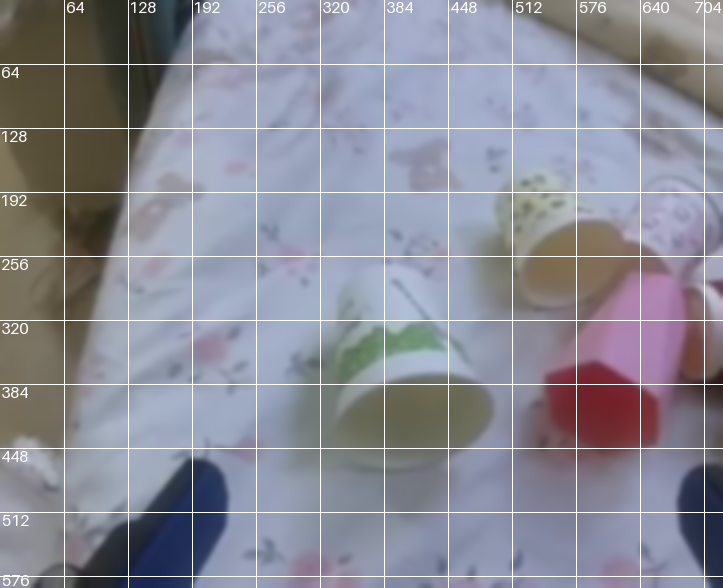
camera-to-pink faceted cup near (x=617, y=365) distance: 224 millimetres
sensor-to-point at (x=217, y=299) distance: 301 millimetres
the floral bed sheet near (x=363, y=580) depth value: 208 millimetres
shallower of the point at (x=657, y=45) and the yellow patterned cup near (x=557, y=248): the yellow patterned cup near (x=557, y=248)
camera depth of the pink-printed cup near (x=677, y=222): 291 millimetres
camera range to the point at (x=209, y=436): 242 millimetres
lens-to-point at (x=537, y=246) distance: 282 millimetres
